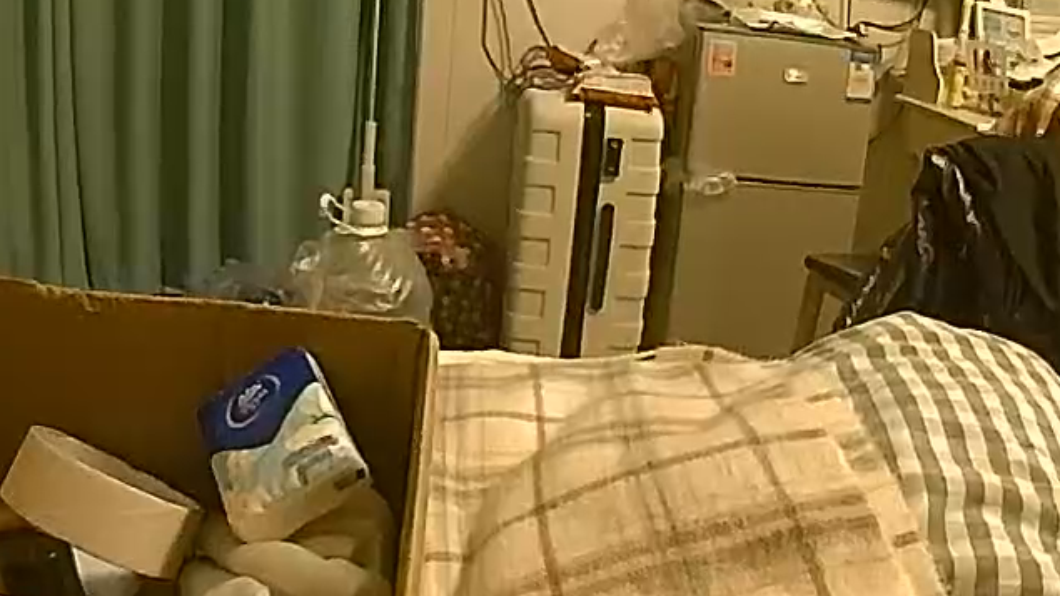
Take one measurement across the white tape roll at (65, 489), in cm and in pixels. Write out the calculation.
True size ~ 7.3 cm
Edges: (13, 461), (188, 548)
Size in the image = sqrt((188 - 13)**2 + (548 - 461)**2) = 195 px
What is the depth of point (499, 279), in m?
2.146
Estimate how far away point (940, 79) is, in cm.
201.3
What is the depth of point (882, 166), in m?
2.034
